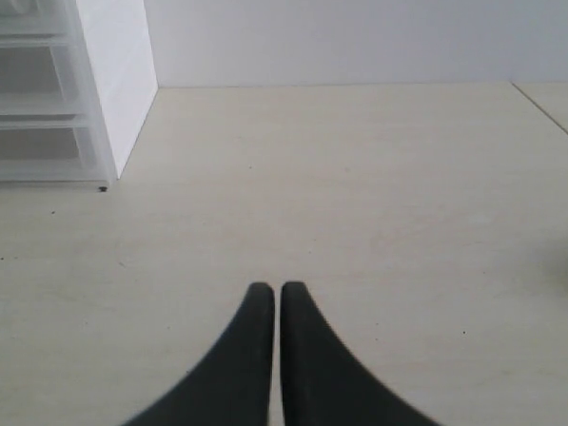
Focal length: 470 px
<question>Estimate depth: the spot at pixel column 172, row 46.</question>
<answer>about 24.6 inches</answer>
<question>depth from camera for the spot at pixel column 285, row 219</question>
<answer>about 16.9 inches</answer>
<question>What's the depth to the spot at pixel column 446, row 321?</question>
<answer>about 13.2 inches</answer>
